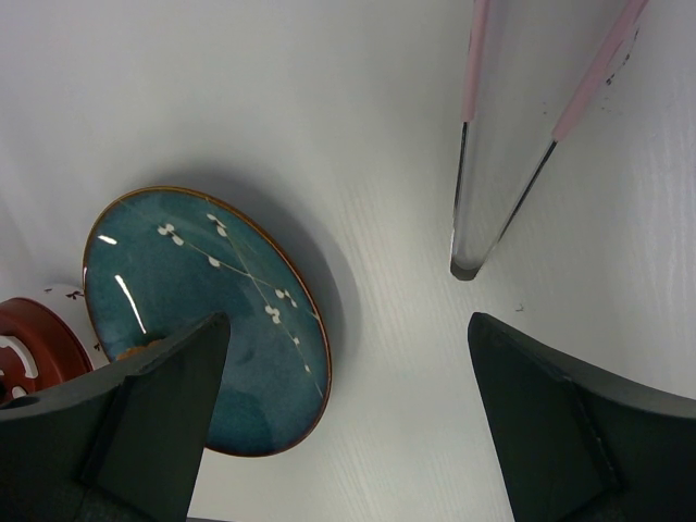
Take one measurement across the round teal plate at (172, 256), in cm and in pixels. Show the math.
Actual span ≈ 20.6 cm
Edges: (100, 217), (320, 415)
Span in the image = sqrt((320 - 100)^2 + (415 - 217)^2) = 296 px
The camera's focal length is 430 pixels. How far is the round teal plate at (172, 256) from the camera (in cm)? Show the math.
Distance from the camera = focal length * actual span / span in the image = 430 * 20.6 / 296 = 29.9 cm
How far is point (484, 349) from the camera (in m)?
0.133
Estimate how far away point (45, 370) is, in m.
0.329
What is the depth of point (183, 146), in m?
0.284
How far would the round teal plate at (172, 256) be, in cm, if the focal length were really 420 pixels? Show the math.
Distance from the camera = focal length * actual span / span in the image = 420 * 20.6 / 296 = 29.2 cm
